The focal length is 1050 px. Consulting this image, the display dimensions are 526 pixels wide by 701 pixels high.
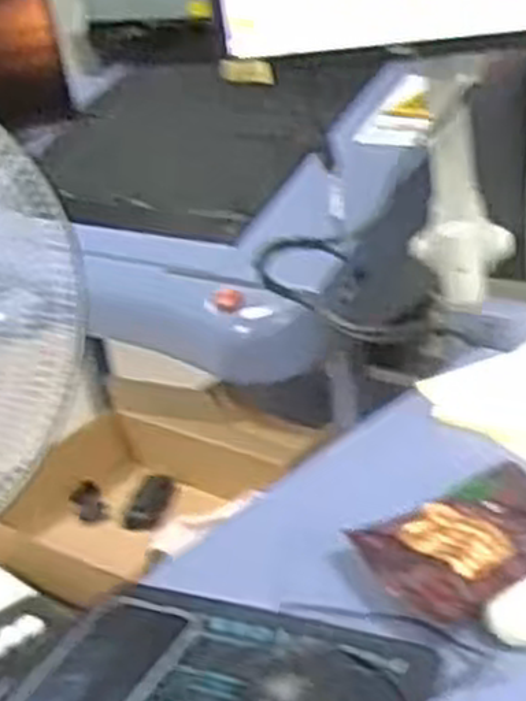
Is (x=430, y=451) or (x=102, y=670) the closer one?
(x=102, y=670)

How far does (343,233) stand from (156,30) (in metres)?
0.778

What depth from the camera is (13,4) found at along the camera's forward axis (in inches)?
91.71

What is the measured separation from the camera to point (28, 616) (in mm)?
1074

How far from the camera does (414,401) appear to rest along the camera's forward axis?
3.098ft

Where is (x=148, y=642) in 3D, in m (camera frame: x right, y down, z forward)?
(-0.074, 0.188, 0.683)

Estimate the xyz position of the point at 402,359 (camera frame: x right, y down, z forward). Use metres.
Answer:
(0.225, 0.014, 1.708)

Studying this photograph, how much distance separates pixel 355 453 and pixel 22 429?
37.0 cm

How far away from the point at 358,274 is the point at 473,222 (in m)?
0.646

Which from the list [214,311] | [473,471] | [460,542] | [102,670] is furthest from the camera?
[214,311]

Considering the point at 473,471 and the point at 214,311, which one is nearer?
the point at 473,471

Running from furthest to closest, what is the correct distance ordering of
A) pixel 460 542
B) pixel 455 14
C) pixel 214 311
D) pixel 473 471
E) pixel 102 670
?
pixel 214 311 → pixel 455 14 → pixel 473 471 → pixel 460 542 → pixel 102 670

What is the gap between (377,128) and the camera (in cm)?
182.8

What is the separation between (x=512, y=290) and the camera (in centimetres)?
109.6

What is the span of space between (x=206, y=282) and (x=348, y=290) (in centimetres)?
24.4

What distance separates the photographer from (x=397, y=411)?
92.8cm

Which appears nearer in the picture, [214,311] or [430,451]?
[430,451]

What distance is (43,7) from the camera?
7.694ft

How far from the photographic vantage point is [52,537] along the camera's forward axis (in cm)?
135.4

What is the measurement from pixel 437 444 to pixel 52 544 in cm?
65.3

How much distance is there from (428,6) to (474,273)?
0.266m

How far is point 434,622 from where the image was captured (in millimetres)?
709

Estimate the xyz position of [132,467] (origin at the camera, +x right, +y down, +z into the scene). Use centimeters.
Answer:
(-18.5, 16.5, 149.2)
